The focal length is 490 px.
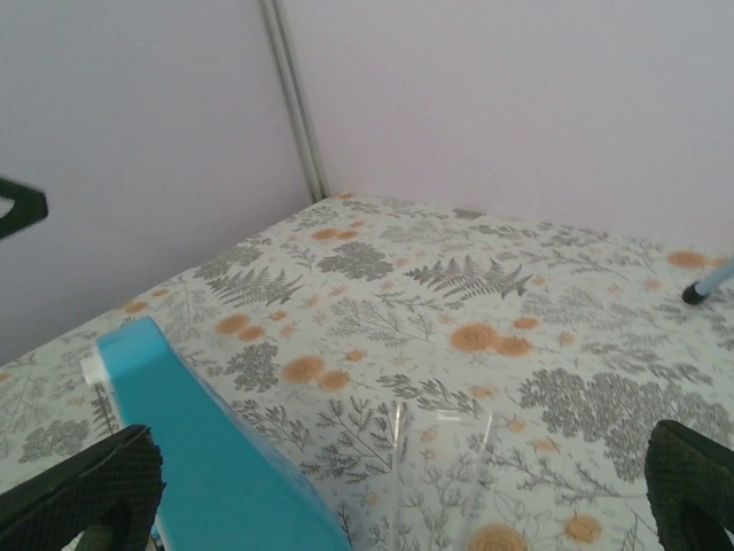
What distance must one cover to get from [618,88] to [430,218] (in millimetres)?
315

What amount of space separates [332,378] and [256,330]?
5.62 inches

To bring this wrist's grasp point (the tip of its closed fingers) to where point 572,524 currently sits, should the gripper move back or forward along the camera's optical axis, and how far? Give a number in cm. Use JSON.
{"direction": "forward", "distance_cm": 20.7}

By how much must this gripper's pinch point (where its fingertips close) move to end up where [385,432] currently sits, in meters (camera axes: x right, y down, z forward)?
(0.008, 0.094, 0.307)

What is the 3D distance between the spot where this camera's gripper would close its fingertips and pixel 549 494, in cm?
28.0

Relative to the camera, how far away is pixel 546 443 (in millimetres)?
358

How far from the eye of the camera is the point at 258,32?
32.41 inches

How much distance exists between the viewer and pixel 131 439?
8.9 centimetres

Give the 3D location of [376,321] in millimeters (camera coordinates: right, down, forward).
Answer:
(12, 51, 544)

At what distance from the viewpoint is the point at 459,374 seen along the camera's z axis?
443mm

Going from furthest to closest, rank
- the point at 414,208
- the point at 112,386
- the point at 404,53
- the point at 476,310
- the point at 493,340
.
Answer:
1. the point at 414,208
2. the point at 404,53
3. the point at 476,310
4. the point at 493,340
5. the point at 112,386

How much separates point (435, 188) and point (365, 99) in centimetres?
18.2

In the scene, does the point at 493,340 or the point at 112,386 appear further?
the point at 493,340

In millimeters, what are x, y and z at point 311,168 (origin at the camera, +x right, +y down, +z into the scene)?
(-104, -203, 943)

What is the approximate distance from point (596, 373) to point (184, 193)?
0.655 m

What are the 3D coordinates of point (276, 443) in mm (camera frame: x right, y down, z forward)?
(-75, 141, 416)

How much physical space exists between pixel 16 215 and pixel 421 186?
0.608 m

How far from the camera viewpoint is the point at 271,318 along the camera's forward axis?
1.952ft

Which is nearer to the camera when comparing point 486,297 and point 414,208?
point 486,297

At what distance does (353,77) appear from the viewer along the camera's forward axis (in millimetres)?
786

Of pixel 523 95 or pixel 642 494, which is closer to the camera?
pixel 642 494

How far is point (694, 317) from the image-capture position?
1.450ft

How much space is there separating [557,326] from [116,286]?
2.050ft

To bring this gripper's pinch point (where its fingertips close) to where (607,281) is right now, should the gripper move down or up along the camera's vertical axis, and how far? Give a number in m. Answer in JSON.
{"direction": "up", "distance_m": 0.028}

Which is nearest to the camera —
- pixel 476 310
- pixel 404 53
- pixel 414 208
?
pixel 476 310

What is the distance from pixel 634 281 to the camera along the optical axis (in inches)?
20.01

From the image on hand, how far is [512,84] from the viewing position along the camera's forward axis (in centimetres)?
60.8
